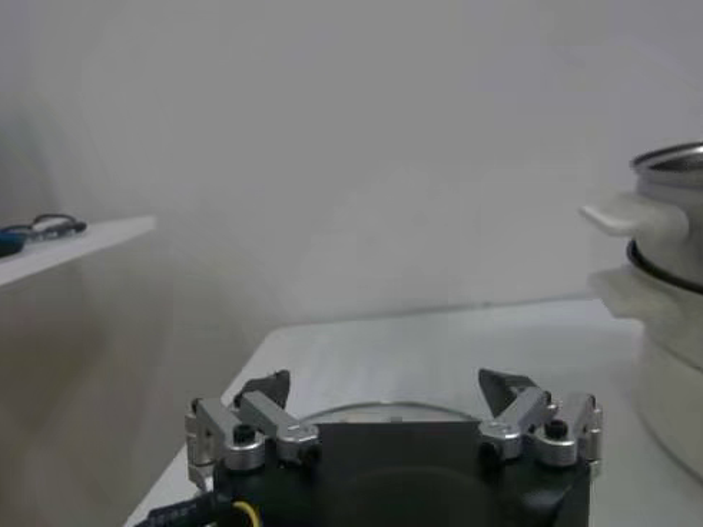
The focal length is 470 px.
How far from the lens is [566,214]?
25.51 inches

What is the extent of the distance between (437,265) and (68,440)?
76.3 centimetres

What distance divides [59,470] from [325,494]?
101.2 cm

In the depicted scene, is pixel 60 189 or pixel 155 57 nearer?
pixel 155 57

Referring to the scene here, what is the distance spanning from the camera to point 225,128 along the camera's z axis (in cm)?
68.7

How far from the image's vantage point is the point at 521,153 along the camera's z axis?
25.05 inches

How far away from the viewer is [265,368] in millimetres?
612

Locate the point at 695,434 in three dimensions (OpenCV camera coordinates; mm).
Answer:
(233, 116, 310)

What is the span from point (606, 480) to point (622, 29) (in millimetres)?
531

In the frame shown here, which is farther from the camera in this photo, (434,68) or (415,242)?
(415,242)

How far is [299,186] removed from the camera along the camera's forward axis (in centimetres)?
69.4

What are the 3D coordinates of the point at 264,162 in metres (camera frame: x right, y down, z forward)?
(-0.127, -0.147, 0.692)

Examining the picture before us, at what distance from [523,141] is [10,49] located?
0.757 m

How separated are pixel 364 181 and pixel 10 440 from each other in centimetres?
84.6

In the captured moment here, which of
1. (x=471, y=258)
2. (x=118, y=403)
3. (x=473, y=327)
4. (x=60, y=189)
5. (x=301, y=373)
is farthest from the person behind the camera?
(x=118, y=403)

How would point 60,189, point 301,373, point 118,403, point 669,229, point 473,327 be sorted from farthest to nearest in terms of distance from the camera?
point 118,403 > point 60,189 > point 473,327 > point 301,373 > point 669,229

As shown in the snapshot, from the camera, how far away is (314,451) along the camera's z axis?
6.07 inches

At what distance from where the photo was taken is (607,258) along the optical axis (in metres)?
0.655

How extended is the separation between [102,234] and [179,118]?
0.741ft

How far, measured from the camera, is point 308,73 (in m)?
0.650

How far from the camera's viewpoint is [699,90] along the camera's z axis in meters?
0.583

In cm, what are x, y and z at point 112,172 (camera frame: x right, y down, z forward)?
(-36.9, -14.0, 73.2)

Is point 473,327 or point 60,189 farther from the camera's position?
point 60,189
